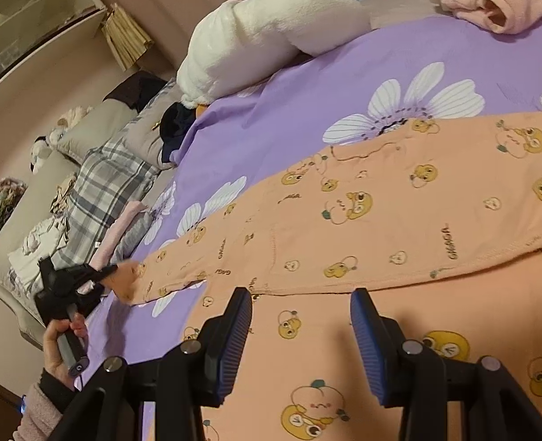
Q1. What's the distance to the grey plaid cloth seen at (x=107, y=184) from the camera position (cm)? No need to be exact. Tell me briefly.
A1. The camera is 86 cm from the grey plaid cloth seen at (x=107, y=184).

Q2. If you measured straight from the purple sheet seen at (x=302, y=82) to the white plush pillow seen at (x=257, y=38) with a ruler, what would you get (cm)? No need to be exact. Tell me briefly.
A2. Estimated: 12 cm.

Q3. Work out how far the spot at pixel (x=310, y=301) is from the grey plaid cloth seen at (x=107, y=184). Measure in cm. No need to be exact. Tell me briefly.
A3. roughly 93 cm

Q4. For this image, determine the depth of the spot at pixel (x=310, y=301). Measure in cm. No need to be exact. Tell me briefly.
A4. 21 cm, roughly.

